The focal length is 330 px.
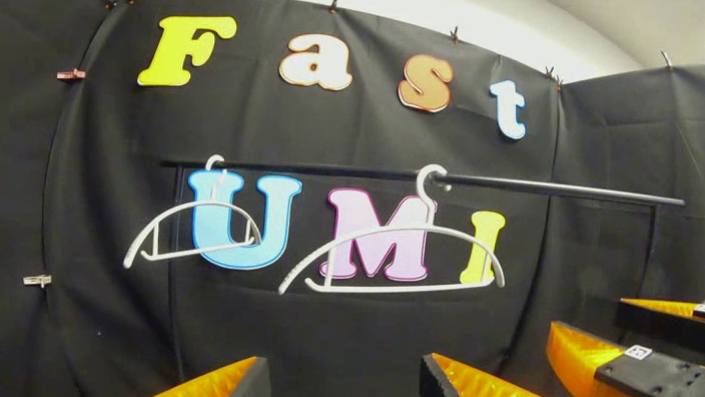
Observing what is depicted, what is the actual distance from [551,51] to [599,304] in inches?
64.19

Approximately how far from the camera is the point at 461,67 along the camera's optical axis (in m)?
1.158

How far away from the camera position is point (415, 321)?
986mm

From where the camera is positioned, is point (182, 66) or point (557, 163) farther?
point (557, 163)

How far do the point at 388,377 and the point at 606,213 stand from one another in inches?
44.27

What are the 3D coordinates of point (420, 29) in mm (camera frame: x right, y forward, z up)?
(285, 1149, 803)

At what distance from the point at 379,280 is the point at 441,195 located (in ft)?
1.266

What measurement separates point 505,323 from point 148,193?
1.411 m

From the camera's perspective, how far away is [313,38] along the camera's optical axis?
3.369 ft

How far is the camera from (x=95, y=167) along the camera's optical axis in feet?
2.629

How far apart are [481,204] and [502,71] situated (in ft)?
2.268

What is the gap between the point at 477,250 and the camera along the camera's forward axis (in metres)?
1.084

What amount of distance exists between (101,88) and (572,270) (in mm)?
1998

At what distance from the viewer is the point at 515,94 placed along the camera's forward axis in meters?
1.185

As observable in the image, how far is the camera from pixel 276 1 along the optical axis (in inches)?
39.42

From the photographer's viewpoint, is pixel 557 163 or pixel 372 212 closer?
pixel 372 212

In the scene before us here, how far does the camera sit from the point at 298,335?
912 mm

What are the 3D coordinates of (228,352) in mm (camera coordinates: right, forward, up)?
(-396, 863, -558)

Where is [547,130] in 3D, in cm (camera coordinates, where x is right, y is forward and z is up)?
(85.7, 119.7, 34.5)

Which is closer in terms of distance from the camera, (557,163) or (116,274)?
(116,274)

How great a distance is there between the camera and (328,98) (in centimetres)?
102.8
